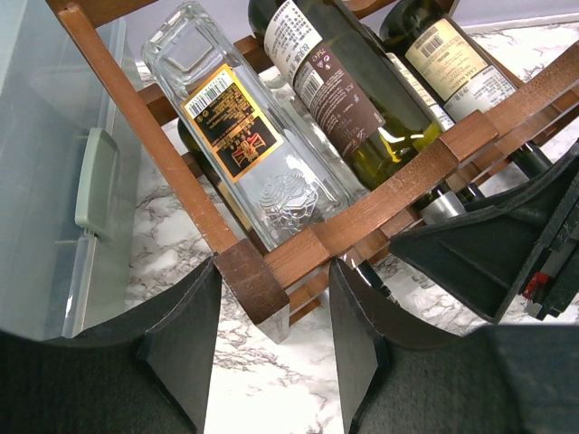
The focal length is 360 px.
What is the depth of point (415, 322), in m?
0.081
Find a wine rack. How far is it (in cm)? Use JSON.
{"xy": [471, 151], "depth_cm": 15.2}
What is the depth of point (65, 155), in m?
0.280
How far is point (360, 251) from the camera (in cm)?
24.1
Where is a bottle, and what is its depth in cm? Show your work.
Position in the image: (280, 183)
Edges: (201, 149), (273, 99)
Size in pixels = √((273 - 201)² + (149 - 99)²) = 88 px
True size ≈ 6.1 cm
Distance = focal length × true size / size in pixels = 360 × 6.1 / 88 = 25.0 cm
